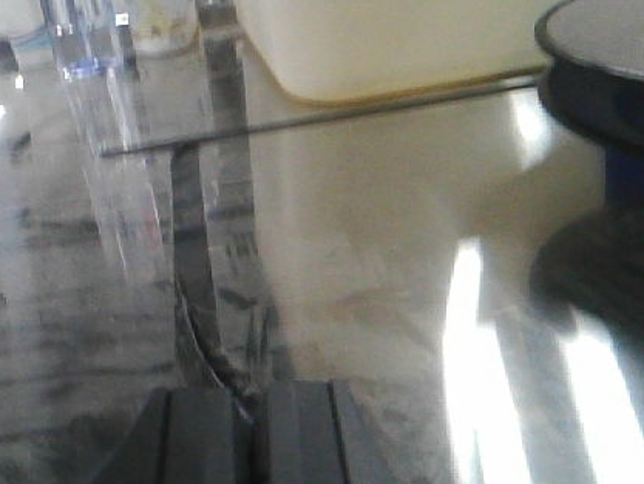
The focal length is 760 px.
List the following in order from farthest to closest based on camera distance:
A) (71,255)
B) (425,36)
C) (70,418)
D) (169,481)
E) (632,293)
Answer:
(425,36), (71,255), (632,293), (70,418), (169,481)

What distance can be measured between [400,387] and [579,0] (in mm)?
220

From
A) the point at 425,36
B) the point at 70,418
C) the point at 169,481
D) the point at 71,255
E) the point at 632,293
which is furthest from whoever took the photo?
the point at 425,36

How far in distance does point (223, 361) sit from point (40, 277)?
11.3cm

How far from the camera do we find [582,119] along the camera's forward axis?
278mm

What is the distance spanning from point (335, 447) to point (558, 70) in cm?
23.7

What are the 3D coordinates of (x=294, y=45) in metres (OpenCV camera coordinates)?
(-0.018, -0.122, 0.479)

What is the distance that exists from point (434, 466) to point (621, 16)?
0.24 metres

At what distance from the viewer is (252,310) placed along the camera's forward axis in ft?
0.93

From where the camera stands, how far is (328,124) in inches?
18.30

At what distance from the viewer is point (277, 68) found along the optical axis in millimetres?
512

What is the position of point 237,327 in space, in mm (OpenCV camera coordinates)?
(-31, 31, 273)

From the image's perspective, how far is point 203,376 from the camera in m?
0.25

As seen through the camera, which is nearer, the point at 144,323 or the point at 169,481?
the point at 169,481

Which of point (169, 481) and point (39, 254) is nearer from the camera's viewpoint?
point (169, 481)

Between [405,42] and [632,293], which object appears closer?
[632,293]

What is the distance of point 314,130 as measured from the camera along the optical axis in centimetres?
45.5

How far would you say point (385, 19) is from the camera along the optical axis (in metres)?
0.47

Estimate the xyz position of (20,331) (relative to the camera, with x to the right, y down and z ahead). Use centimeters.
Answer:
(-11.5, 3.4, 28.3)

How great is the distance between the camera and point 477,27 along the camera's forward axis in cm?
48.0

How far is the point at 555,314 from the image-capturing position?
0.27 meters

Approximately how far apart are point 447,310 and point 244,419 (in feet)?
0.60

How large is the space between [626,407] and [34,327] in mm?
204
